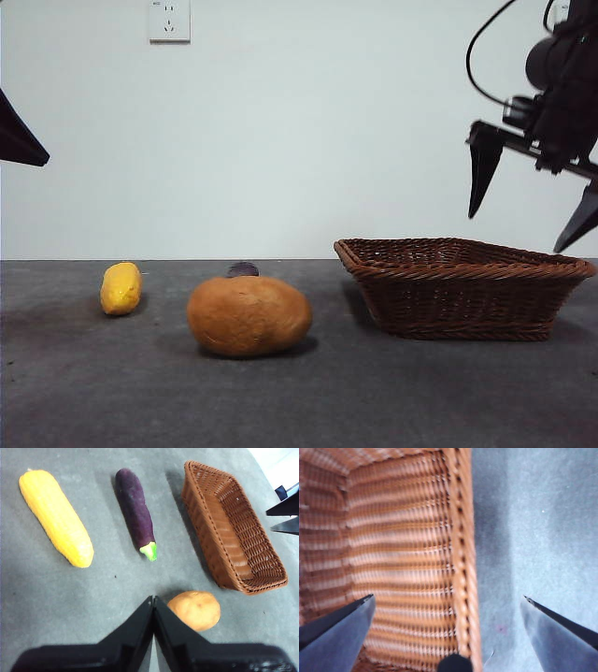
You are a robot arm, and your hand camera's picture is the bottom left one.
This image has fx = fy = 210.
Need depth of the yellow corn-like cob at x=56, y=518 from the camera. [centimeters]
24.7
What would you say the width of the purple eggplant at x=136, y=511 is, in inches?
1.7
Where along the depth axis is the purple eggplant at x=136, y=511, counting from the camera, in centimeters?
32.9
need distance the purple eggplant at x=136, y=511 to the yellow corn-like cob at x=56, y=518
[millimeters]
122
